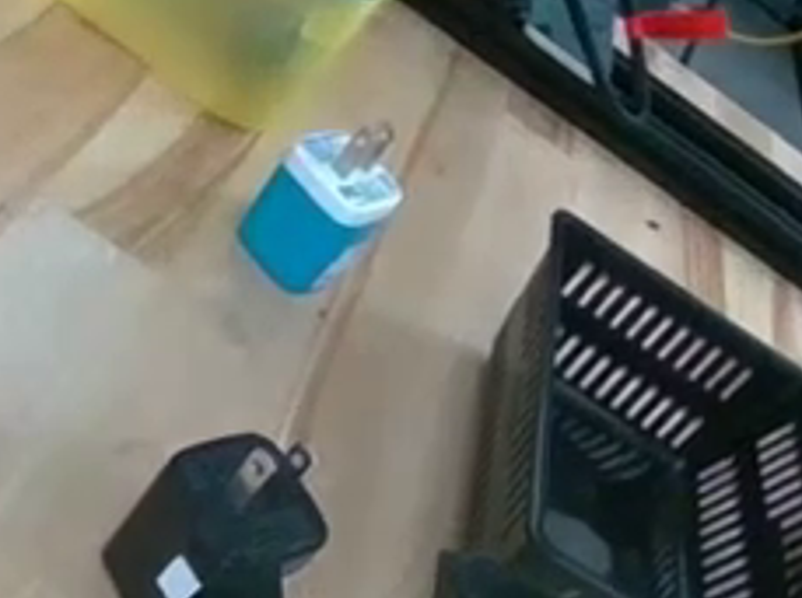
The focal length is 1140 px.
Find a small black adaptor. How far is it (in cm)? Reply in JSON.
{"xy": [225, 515], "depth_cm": 24.0}
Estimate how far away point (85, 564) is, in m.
0.262
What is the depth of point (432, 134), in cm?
47.9
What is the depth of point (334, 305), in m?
0.370
